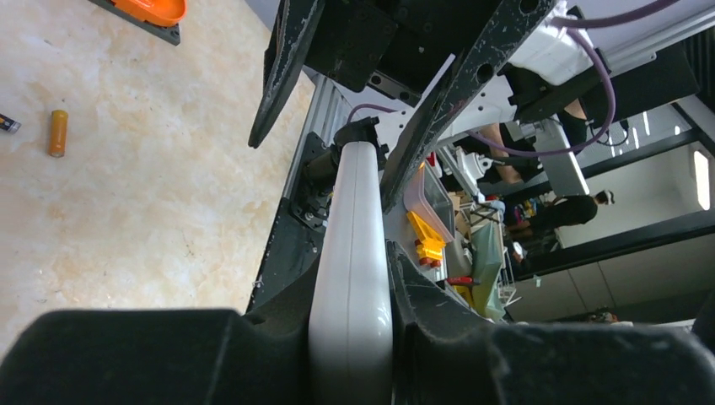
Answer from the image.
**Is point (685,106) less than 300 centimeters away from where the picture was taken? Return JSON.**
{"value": false}

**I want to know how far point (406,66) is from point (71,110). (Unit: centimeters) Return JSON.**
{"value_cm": 32.1}

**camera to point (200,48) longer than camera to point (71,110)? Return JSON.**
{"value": true}

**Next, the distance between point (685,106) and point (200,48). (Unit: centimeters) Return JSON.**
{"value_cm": 553.4}

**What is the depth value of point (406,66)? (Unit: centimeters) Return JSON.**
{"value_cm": 21.7}

